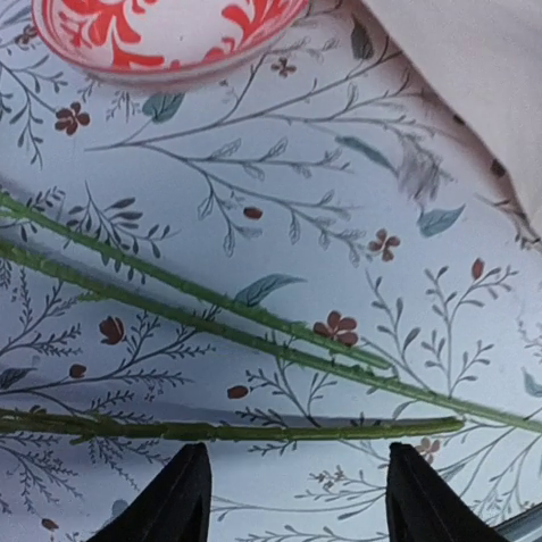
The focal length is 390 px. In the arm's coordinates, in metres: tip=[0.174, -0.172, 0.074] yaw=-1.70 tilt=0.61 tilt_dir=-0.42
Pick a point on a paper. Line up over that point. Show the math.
Paper: pixel (502, 59)
Where the gripper would land: (267, 408)
Gap right in the picture ≈ 0.137 m
Gap up in the picture ≈ 0.191 m
Picture right, in the arm's axes = (cos(yaw), sin(yaw)) = (cos(-1.70), sin(-1.70)) = (-0.129, -0.992)
Picture up, in the arm's axes = (-sin(yaw), cos(yaw)) = (0.992, -0.129)
Move = gap right × picture right + gap up × picture up = 0.137 × (-0.129, -0.992) + 0.191 × (0.992, -0.129) = (0.172, -0.161) m
New position = tip + move = (0.174, -0.172) + (0.172, -0.161) = (0.346, -0.333) m
Length of the move = √(0.172² + (-0.161)²) = 0.236 m
Lined up before the move (within 0.02 m)? 0.236 ≥ 0.02, so no
